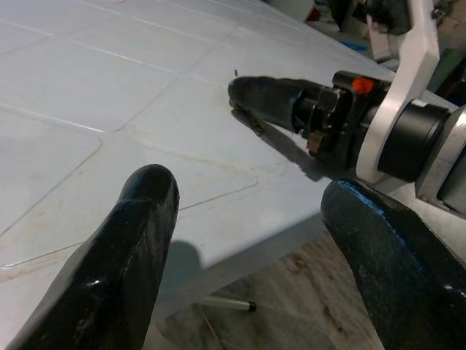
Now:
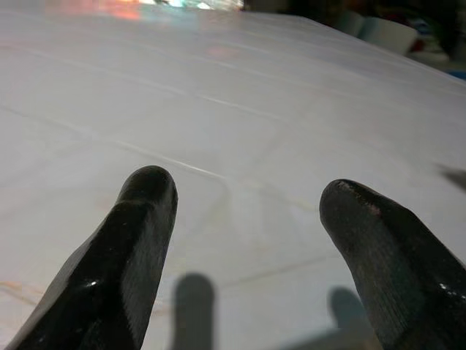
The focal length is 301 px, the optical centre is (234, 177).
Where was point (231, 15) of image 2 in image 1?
out of view
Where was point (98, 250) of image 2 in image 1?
on the gripper
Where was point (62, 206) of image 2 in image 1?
out of view
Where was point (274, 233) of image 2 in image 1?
hidden
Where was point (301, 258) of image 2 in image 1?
[179, 213]
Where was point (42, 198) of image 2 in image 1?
out of view
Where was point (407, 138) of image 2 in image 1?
hidden
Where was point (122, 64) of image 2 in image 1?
out of view
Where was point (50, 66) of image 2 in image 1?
out of view
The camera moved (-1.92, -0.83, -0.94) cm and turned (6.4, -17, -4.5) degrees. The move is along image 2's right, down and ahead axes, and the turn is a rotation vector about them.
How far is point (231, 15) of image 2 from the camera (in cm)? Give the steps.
In image 1: out of view, so can't triangulate
Estimated depth ≈ 70.8 cm
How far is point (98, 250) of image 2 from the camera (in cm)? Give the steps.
In image 1: it moves with the camera, so can't triangulate
Estimated depth ≈ 6.1 cm
